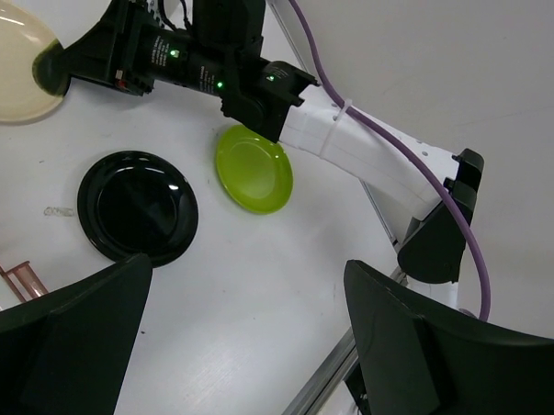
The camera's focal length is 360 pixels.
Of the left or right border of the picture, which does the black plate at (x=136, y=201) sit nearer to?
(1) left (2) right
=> 1
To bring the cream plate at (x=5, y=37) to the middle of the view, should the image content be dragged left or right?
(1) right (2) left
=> 1
